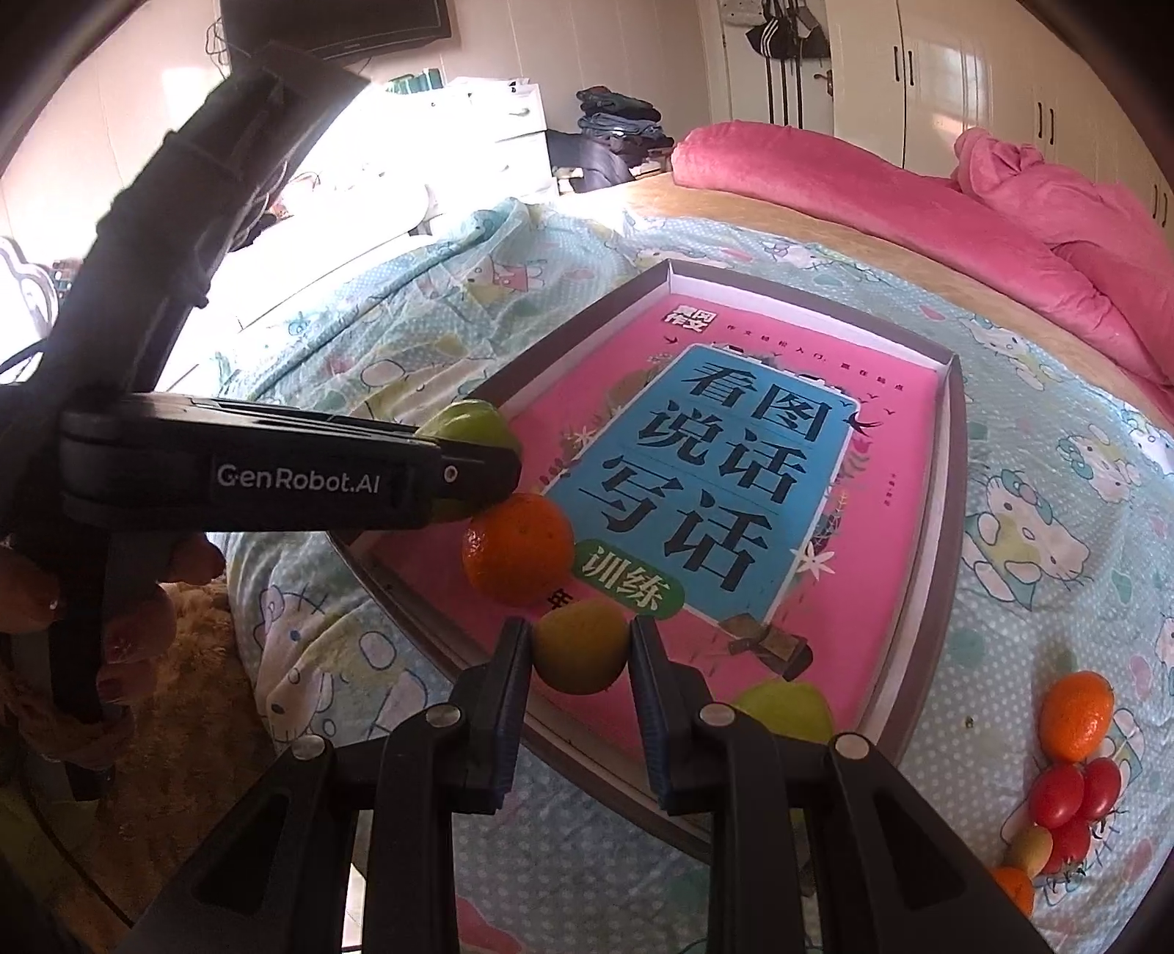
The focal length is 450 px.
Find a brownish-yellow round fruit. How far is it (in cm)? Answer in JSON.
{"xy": [580, 641], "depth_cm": 10.6}
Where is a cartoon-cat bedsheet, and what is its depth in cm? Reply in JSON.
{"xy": [365, 343], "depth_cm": 35.5}
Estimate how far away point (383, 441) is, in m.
0.082
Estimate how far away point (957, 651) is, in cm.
13.4
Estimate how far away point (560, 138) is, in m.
1.215
